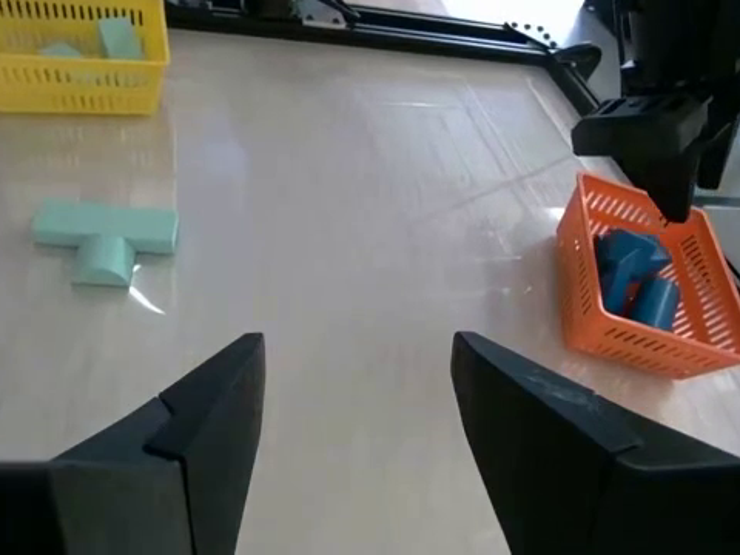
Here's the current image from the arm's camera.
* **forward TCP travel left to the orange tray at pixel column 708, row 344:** 21.5 centimetres
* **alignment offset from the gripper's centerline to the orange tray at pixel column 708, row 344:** 26.0 centimetres right, 11.5 centimetres down
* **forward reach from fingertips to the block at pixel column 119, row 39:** 38.2 centimetres
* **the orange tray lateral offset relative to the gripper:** 26.0 centimetres right
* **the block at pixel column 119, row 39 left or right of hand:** left
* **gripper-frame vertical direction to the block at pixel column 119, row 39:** up
